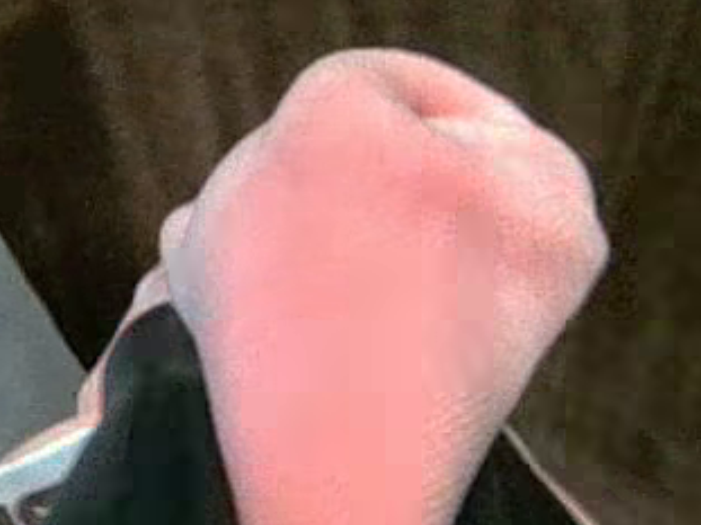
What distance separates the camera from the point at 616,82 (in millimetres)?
389

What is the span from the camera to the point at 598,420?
446 mm

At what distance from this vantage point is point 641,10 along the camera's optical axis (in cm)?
38.2

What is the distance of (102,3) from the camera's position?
1.413ft

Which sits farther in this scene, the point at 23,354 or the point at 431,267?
the point at 23,354

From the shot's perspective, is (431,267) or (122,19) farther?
(122,19)

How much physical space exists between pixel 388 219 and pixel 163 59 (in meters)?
0.392

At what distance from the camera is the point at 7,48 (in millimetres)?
434

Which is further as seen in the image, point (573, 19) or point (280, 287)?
point (573, 19)

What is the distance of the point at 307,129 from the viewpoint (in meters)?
0.070

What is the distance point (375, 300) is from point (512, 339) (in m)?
0.012

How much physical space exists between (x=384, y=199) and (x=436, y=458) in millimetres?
19

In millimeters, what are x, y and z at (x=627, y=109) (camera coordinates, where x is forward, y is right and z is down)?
(389, 110, -61)

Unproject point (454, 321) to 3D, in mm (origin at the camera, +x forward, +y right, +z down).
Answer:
(66, 7, 4)

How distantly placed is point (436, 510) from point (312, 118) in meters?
0.030

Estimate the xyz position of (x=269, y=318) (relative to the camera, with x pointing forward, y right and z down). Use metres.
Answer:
(0.065, -0.006, 0.004)

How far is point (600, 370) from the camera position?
434 millimetres

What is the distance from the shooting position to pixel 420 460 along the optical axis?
0.062 metres

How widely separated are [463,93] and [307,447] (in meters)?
0.034

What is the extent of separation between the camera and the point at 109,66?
43.7 centimetres

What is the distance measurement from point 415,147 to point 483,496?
2.6 centimetres
